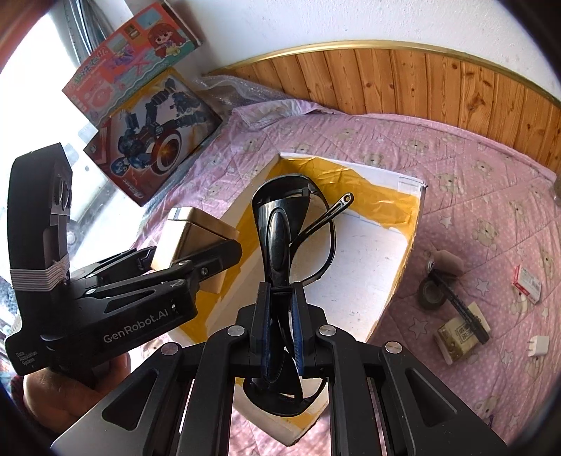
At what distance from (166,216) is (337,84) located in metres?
0.626

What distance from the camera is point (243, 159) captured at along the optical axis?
57.7 cm

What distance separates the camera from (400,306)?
0.251m

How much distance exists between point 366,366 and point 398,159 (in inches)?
17.89

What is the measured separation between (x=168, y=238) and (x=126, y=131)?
0.691 metres

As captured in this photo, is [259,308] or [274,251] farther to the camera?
[274,251]

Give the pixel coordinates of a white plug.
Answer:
(538, 346)

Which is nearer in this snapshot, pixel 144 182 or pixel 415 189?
pixel 415 189

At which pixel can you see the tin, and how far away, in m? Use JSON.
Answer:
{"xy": [189, 235], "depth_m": 0.132}

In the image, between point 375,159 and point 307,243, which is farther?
point 375,159

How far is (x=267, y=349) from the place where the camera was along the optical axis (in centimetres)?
7.6

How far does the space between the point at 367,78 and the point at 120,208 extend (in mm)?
999

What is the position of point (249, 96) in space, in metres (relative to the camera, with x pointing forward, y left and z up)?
(0.636, 0.098, 0.466)

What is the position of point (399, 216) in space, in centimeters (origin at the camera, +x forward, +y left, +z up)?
(28.0, -17.8, 2.4)

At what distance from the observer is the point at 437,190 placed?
1.055 feet

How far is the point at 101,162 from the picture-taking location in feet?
1.714

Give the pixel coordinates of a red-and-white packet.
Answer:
(528, 282)

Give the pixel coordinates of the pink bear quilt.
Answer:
[491, 182]

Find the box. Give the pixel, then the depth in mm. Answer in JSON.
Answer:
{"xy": [386, 196], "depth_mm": 270}

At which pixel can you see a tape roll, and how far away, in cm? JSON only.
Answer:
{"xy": [433, 293], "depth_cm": 23.4}

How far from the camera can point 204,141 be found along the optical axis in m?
0.715

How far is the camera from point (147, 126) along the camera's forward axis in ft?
1.907

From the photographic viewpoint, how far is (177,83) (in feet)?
1.931
